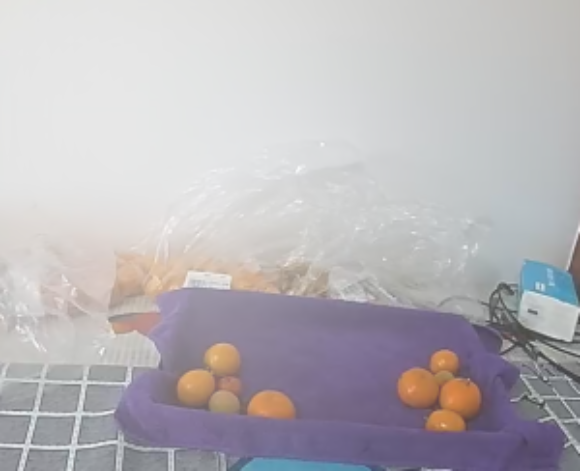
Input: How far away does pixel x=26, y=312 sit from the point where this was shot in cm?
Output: 45 cm.
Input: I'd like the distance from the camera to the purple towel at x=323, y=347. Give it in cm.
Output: 51 cm.
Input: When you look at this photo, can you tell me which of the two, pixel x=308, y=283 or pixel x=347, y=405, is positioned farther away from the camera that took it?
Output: Pixel x=308, y=283.
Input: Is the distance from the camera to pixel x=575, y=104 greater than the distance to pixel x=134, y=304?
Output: Yes.
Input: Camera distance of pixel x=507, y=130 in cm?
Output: 67 cm.
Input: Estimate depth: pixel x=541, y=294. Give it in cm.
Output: 60 cm.
